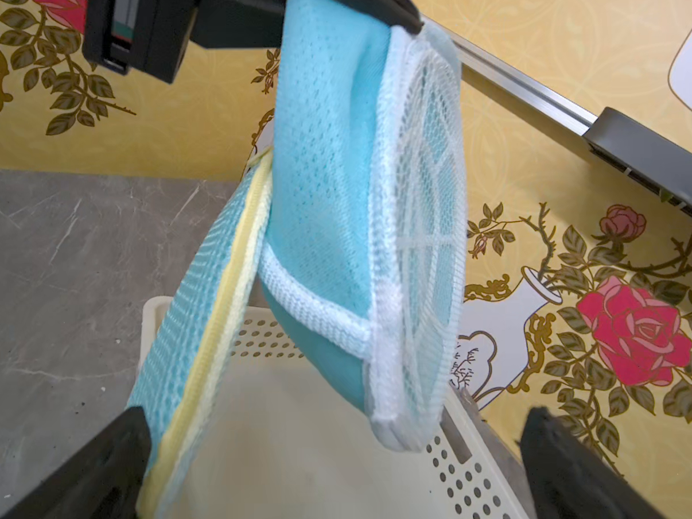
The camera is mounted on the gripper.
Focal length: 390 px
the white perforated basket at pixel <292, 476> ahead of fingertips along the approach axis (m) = 0.168
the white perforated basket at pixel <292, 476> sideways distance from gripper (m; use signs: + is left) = +0.039
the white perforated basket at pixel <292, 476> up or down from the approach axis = down
